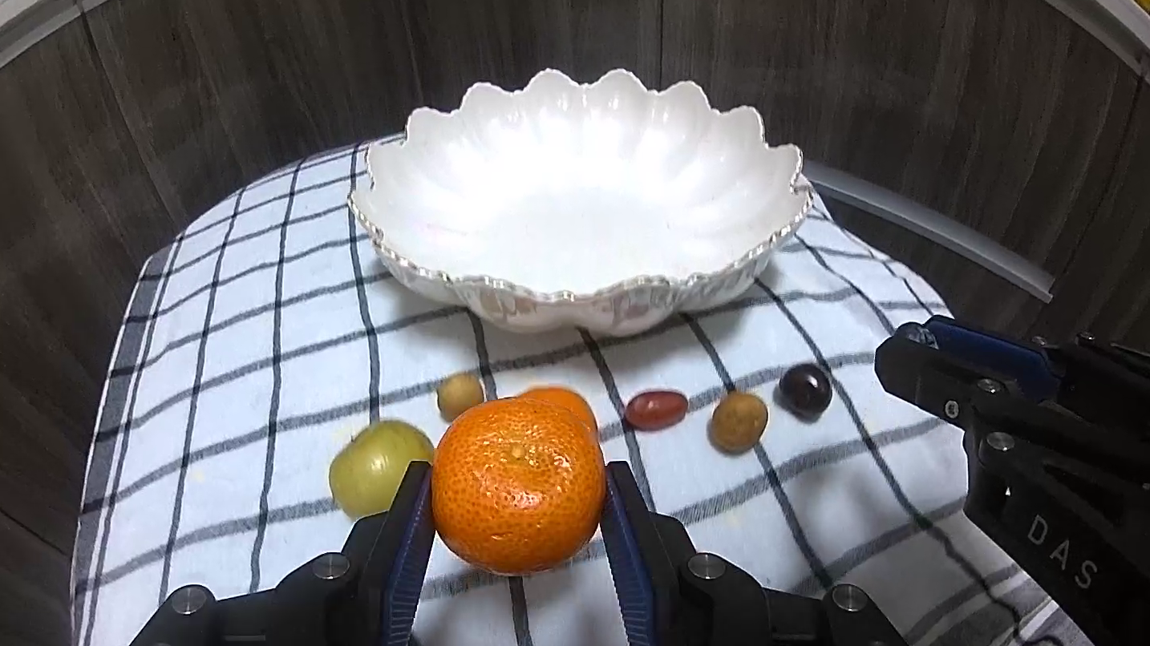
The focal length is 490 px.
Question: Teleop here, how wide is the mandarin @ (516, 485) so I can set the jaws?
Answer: Roughly 1.5 inches

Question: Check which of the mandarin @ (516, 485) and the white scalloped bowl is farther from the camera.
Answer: The white scalloped bowl

